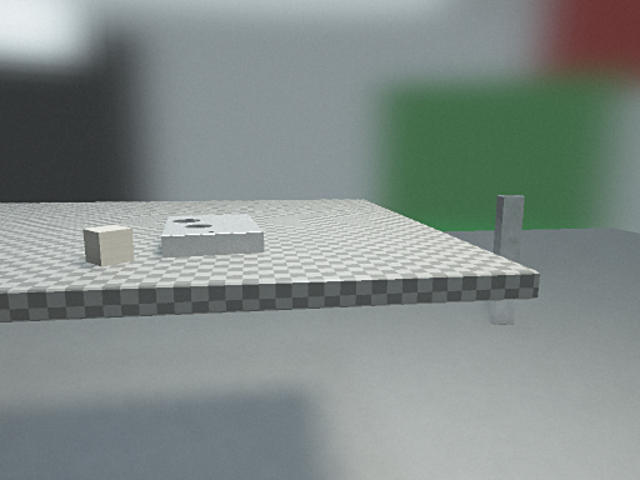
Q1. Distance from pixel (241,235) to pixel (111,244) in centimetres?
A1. 14.5

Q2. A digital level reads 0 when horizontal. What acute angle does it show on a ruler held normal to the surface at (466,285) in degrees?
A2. 0

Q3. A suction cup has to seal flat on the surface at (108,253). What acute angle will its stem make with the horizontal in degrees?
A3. 0

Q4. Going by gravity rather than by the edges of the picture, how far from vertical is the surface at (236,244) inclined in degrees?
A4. 0

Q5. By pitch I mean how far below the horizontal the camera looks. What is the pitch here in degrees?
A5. 11

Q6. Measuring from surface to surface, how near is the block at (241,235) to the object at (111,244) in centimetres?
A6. 3.1

